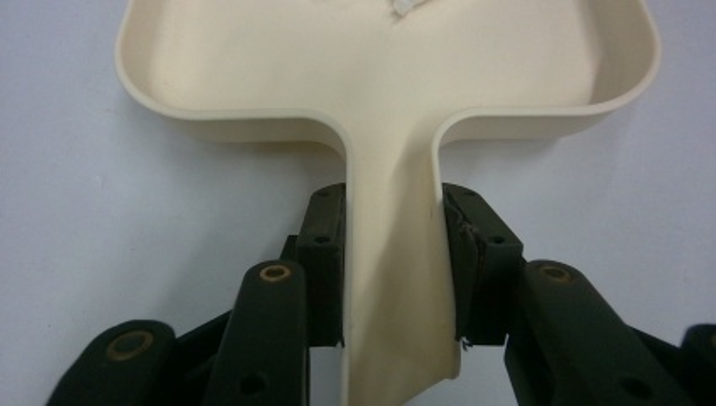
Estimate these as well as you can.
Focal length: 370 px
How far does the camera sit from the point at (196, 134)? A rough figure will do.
10 centimetres
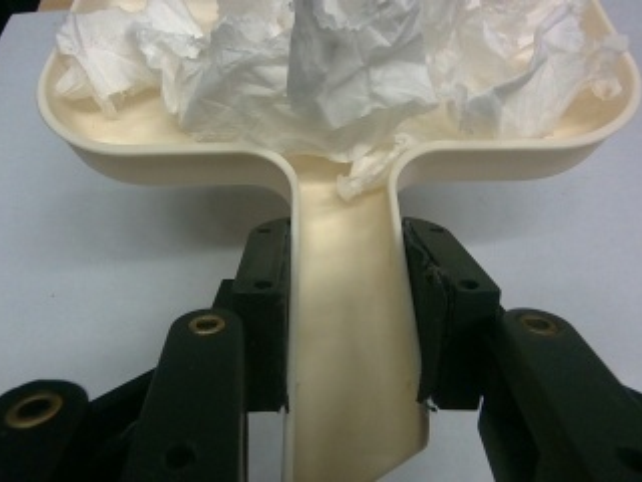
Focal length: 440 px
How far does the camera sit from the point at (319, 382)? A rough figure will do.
9 centimetres
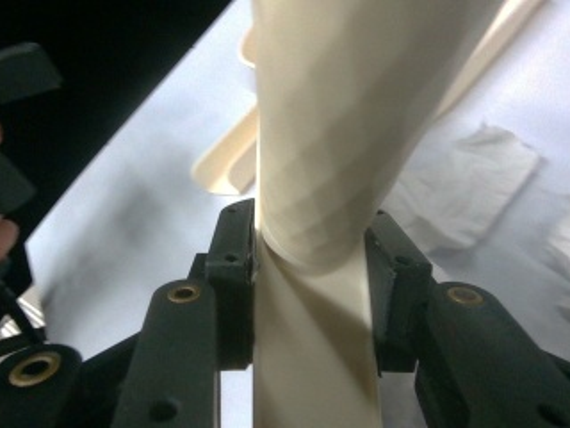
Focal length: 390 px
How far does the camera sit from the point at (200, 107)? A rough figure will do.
31 centimetres
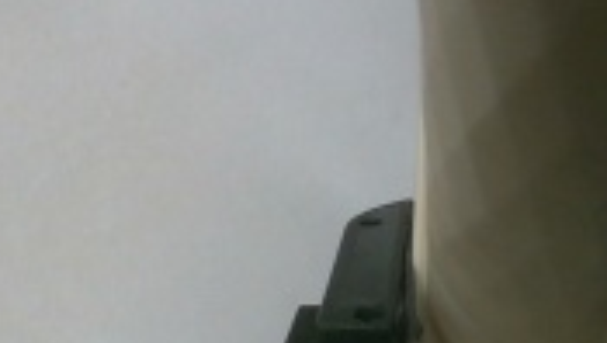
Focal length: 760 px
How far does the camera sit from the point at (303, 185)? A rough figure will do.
22 centimetres
